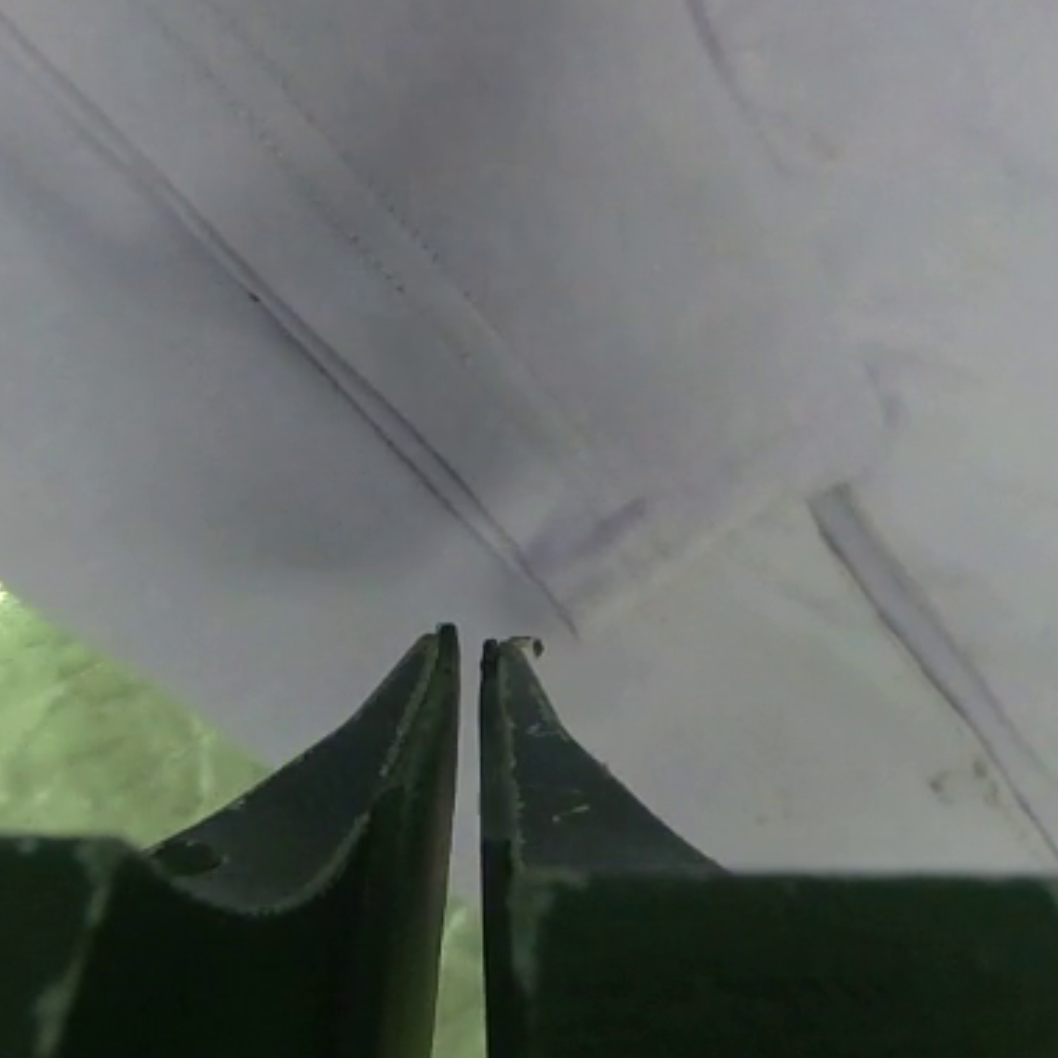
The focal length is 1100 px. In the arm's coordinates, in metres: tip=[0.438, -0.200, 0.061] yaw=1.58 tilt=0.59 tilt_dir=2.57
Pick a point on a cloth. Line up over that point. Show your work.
Cloth: at (785, 286)
Going straight down, the gripper lands at: (390, 537)
Gap right in the picture ~ 0.071 m
Gap up in the picture ~ 0.040 m
Picture right, in the arm's axes = (cos(yaw), sin(yaw)) = (cos(1.58), sin(1.58)) = (-0.009, 1.000)
Picture up, in the arm's axes = (-sin(yaw), cos(yaw)) = (-1.000, -0.009)
Move = gap right * picture right + gap up * picture up = 0.071 * (-0.009, 1.000) + 0.040 * (-1.000, -0.009) = (-0.041, 0.071) m
New position = tip + move = (0.438, -0.200) + (-0.041, 0.071) = (0.397, -0.129) m
Length of the move = sqrt((-0.041)**2 + 0.071**2) = 0.082 m
Lined up before the move (within 0.02 m)? 0.082 >= 0.02, so no
